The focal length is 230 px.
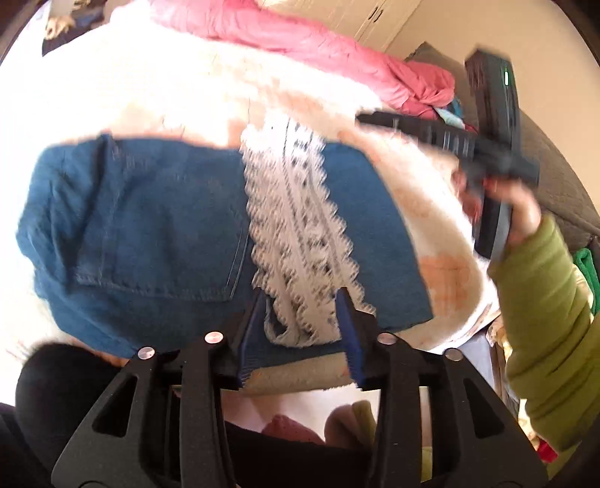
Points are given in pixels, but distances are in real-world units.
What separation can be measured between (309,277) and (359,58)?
3.429ft

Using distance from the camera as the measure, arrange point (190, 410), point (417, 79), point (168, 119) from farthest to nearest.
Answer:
point (417, 79) > point (168, 119) > point (190, 410)

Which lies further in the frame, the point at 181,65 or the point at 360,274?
the point at 181,65

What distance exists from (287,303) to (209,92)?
347 millimetres

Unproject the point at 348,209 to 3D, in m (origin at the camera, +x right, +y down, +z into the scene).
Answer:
(0.045, -0.029, 0.216)

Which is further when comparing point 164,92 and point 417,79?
point 417,79

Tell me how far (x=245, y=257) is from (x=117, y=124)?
0.789ft

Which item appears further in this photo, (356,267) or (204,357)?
(356,267)

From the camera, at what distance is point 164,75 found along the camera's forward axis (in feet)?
0.919

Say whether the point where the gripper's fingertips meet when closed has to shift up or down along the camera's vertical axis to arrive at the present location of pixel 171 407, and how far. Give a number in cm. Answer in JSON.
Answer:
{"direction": "down", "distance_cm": 2.1}

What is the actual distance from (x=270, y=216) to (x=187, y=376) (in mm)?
135

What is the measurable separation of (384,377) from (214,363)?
0.056 metres

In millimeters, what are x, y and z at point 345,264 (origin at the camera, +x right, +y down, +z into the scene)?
(35, 18, 176)

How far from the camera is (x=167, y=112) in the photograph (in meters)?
0.232

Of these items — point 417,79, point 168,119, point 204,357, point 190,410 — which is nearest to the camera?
point 190,410

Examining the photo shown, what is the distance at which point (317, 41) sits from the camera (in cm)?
65.8

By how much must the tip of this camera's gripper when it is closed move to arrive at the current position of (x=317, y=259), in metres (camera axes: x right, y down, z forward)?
(0.013, -0.020, 0.038)

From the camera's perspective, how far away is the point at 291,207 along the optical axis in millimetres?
189

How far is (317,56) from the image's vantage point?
68.4 centimetres

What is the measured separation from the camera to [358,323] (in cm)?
8.9

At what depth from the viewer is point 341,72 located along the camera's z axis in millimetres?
720

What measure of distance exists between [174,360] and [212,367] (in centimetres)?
1.7

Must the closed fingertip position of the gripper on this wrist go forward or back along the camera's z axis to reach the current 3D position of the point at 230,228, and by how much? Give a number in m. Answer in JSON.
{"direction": "forward", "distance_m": 0.024}

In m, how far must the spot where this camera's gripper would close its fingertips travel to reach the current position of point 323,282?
0.032

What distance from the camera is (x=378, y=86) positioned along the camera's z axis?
791 mm

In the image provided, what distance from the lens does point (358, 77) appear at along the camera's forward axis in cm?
75.0

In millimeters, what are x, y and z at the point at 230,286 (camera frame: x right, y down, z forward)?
(-42, 28, 130)
